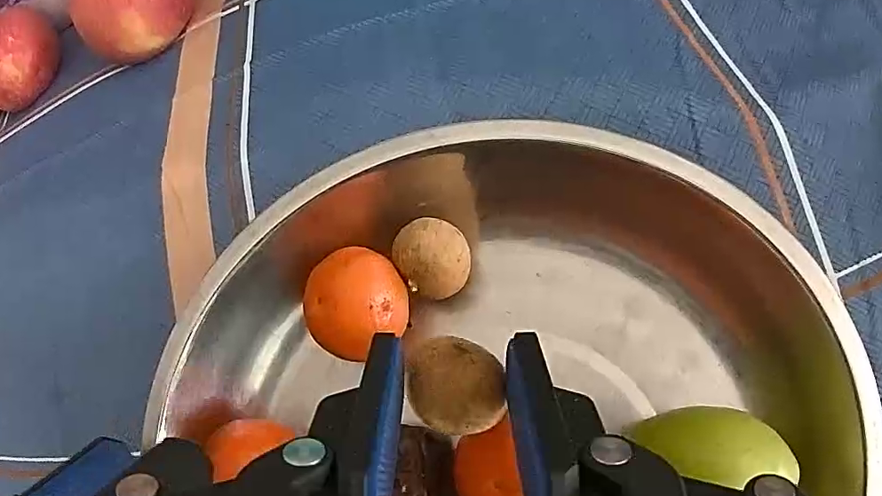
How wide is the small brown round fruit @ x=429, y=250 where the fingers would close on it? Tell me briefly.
23 mm, roughly.
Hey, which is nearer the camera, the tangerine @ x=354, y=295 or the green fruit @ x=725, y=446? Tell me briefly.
The green fruit sits closer.
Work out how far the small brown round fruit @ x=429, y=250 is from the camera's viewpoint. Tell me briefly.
Estimated at 169 mm.
